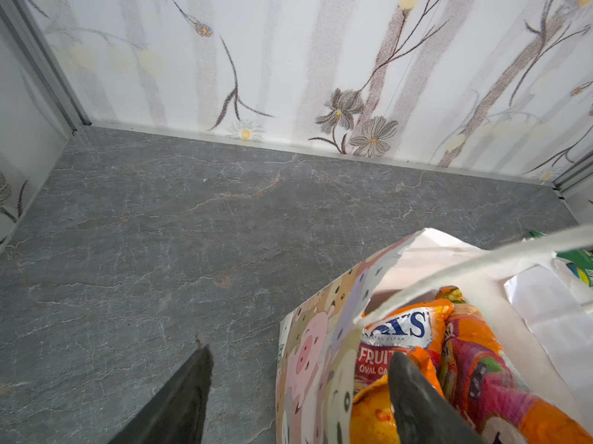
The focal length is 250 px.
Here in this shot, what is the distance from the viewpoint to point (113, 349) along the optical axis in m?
0.298

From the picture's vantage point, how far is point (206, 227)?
0.400 meters

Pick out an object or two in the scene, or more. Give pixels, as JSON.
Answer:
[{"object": "cord", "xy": [513, 250]}]

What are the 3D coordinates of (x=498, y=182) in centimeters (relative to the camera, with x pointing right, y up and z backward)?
(50.9, 9.3, -61.8)

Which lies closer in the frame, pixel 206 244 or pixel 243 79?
pixel 206 244

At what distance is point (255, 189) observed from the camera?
45.7 cm

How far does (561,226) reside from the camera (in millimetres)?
583

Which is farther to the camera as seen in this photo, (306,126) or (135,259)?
(306,126)

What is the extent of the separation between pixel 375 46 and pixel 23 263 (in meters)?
0.595

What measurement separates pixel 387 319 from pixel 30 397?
0.371m

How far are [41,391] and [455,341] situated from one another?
413 mm

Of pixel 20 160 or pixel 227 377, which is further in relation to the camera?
pixel 20 160

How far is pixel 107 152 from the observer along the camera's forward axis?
434mm

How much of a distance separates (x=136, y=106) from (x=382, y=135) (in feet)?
1.656

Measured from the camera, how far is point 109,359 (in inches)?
11.50

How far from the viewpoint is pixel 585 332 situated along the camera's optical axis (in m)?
0.165

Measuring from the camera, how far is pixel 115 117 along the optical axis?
485mm

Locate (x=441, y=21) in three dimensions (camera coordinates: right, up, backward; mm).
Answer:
(235, 305, -396)
